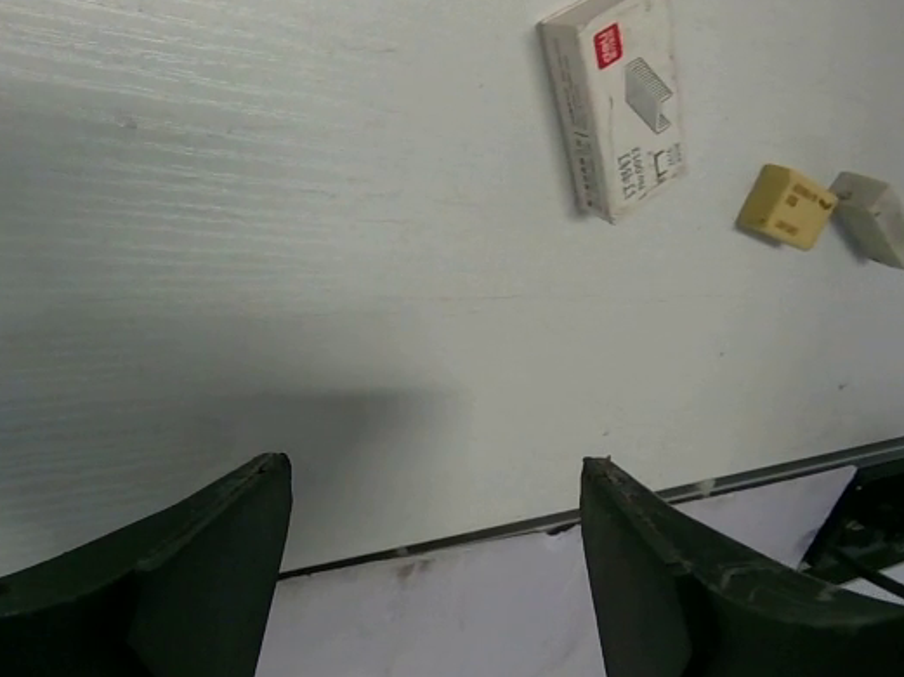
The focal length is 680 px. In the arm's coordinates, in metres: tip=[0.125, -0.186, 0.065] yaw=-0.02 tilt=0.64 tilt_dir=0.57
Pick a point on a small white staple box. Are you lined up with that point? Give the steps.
Small white staple box: at (606, 47)
Where the gripper would land, going straight down: (334, 364)
Offset right in the image ≈ 0.071 m
Offset up in the image ≈ 0.077 m
Image right, in the arm's axes = (cos(yaw), sin(yaw)) = (cos(-0.02), sin(-0.02)) = (1.000, -0.020)
Image up, in the arm's axes = (-sin(yaw), cos(yaw)) = (0.020, 1.000)
Move = offset right * image right + offset up * image up = 0.071 * (1.000, -0.020) + 0.077 * (0.020, 1.000) = (0.073, 0.076) m
New position = tip + move = (0.125, -0.186) + (0.073, 0.076) = (0.198, -0.110) m
Distance to move = sqrt(0.073^2 + 0.076^2) = 0.105 m
Lined up (within 0.02 m)? 0.105 >= 0.02, so no
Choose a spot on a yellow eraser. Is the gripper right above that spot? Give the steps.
Yellow eraser: at (788, 209)
Where the gripper would land, going straight down: (334, 364)
Offset right in the image ≈ 0.164 m
Offset up in the image ≈ 0.023 m
Image right, in the arm's axes = (cos(yaw), sin(yaw)) = (cos(-0.02), sin(-0.02)) = (1.000, -0.020)
Image up, in the arm's axes = (-sin(yaw), cos(yaw)) = (0.020, 1.000)
Move = offset right * image right + offset up * image up = 0.164 * (1.000, -0.020) + 0.023 * (0.020, 1.000) = (0.164, 0.020) m
New position = tip + move = (0.125, -0.186) + (0.164, 0.020) = (0.289, -0.166) m
Distance to move = sqrt(0.164^2 + 0.020^2) = 0.165 m
Lined up (within 0.02 m)? 0.165 >= 0.02, so no
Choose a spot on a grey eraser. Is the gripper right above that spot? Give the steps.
Grey eraser: at (873, 217)
Where the gripper would land, going straight down: (334, 364)
Offset right in the image ≈ 0.207 m
Offset up in the image ≈ 0.015 m
Image right, in the arm's axes = (cos(yaw), sin(yaw)) = (cos(-0.02), sin(-0.02)) = (1.000, -0.020)
Image up, in the arm's axes = (-sin(yaw), cos(yaw)) = (0.020, 1.000)
Move = offset right * image right + offset up * image up = 0.207 * (1.000, -0.020) + 0.015 * (0.020, 1.000) = (0.207, 0.011) m
New position = tip + move = (0.125, -0.186) + (0.207, 0.011) = (0.332, -0.175) m
Distance to move = sqrt(0.207^2 + 0.011^2) = 0.207 m
Lined up (within 0.02 m)? 0.207 >= 0.02, so no
